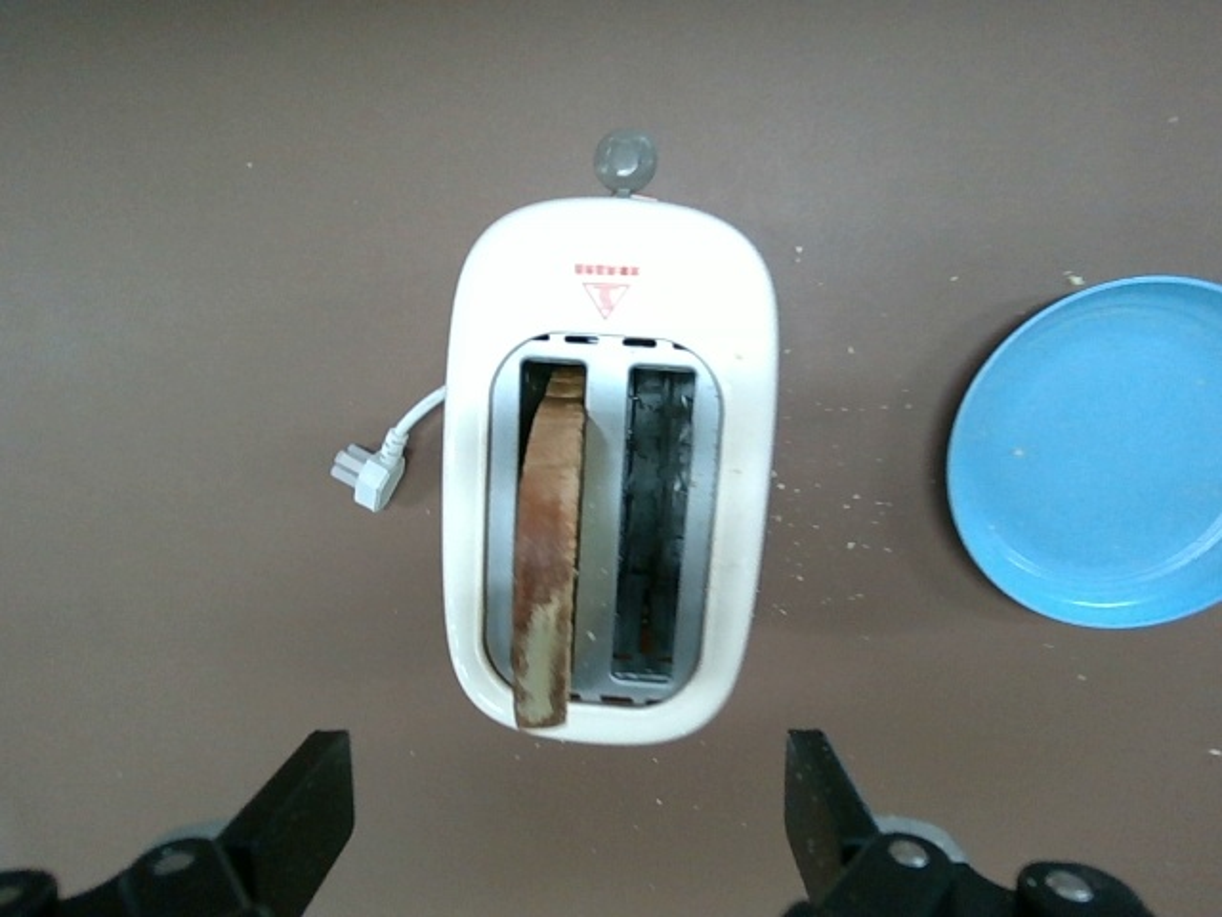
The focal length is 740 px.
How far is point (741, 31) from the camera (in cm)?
39.7
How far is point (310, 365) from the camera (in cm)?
44.6
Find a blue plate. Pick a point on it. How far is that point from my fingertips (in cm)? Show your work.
Where the fingertips would meet: at (571, 746), depth ≈ 16.4 cm
Blue plate: at (1083, 469), depth ≈ 42.3 cm
Ahead = object depth - fingertip depth = 42.3 - 16.4 = 25.9 cm
Right of the fingertips ≈ 27.9 cm
Down from the fingertips ≈ -6.1 cm
Total distance = sqrt(ahead^2 + right^2 + down^2) = sqrt(25.9^2 + 27.9^2 + (-6.1)^2) = 38.6 cm
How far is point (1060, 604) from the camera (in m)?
0.429
